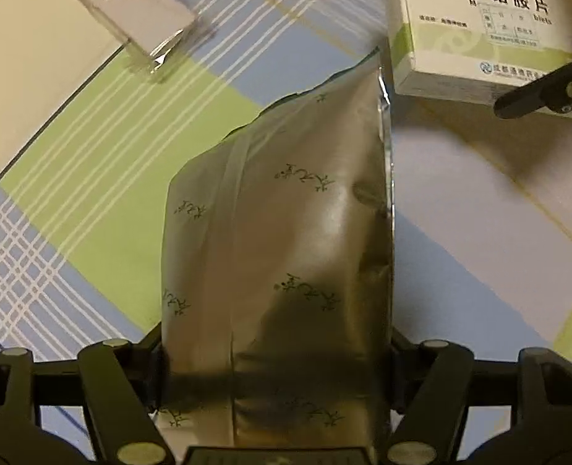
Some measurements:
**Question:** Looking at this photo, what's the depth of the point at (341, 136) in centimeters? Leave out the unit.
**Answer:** 12.0

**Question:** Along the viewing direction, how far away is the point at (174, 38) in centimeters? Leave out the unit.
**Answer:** 26.1

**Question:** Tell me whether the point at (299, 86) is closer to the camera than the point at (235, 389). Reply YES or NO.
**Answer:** NO

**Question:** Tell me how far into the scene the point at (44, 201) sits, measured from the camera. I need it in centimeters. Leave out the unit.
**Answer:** 25.7

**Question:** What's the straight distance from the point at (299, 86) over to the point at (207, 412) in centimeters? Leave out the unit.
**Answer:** 22.1

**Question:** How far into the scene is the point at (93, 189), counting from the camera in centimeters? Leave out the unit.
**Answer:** 26.1

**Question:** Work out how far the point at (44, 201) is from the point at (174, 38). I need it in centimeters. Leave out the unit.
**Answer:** 13.0

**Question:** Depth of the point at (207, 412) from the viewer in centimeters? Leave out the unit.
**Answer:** 11.1

